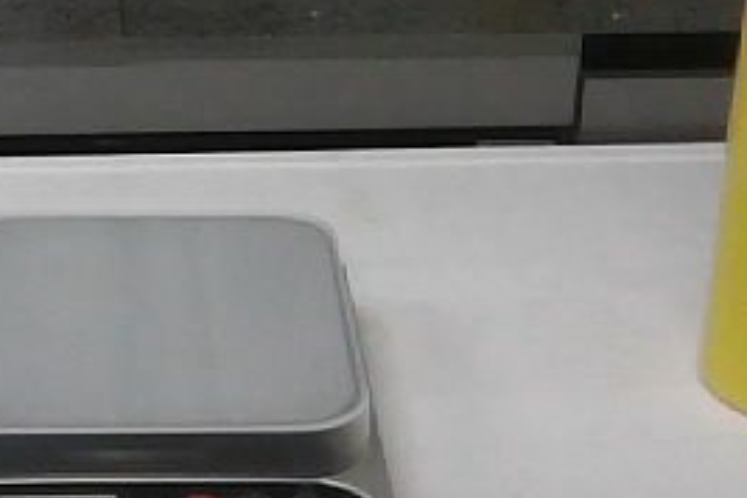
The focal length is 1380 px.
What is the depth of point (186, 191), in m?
0.626
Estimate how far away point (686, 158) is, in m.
0.646
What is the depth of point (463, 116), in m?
0.672
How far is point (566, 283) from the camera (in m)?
0.528
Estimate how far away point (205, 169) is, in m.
0.649
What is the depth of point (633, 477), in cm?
41.3
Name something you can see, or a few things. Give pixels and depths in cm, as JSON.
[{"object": "silver digital kitchen scale", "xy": [127, 449], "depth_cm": 38.9}]
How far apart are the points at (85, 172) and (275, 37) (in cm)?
11.0
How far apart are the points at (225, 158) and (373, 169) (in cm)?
7.1
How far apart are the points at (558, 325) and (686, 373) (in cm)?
5.0
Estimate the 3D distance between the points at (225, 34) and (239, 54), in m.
0.017
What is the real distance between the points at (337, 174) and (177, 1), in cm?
10.9
